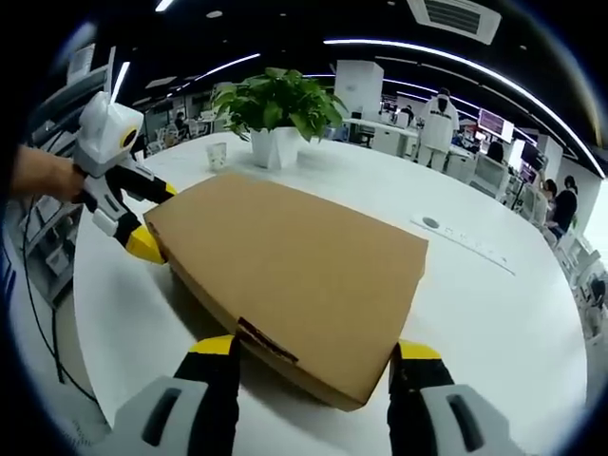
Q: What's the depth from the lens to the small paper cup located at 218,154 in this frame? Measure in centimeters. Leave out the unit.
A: 52.7
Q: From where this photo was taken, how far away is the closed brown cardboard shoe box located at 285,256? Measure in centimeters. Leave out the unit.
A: 13.5
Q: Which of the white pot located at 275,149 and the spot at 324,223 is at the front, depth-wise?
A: spot at 324,223
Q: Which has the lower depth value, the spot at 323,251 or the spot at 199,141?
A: spot at 323,251
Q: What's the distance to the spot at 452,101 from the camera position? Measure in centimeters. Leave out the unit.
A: 365.2
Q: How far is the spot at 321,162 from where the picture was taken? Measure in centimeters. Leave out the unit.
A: 62.4
